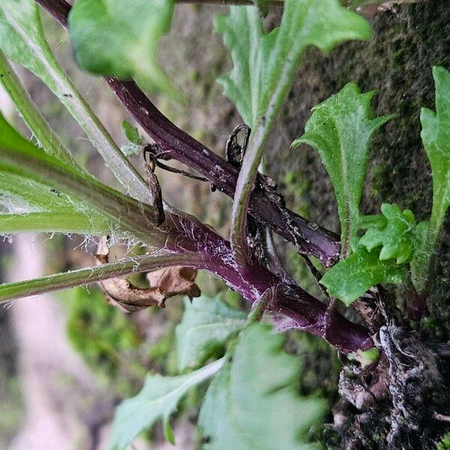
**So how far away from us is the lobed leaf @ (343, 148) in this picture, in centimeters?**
approx. 13.1 cm

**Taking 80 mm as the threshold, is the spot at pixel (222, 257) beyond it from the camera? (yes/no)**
yes

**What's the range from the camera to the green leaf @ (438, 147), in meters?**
approx. 0.123 m

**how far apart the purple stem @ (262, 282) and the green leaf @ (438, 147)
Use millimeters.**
approx. 39 mm

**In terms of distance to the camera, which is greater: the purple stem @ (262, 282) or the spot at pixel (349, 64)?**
the spot at pixel (349, 64)

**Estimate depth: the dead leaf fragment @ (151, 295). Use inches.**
approx. 5.7 in

